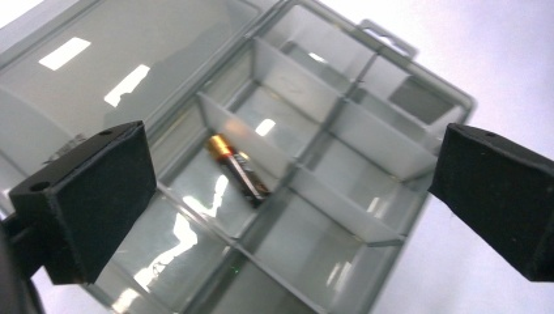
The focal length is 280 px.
> Which one is closer up, the copper-and-black battery at pixel (238, 172) or point (409, 113)?
the copper-and-black battery at pixel (238, 172)
> Which one is closer up, point (363, 87) or the box at pixel (365, 131)?
the box at pixel (365, 131)
> Which one is closer up, point (472, 79) or point (331, 161)?
point (331, 161)
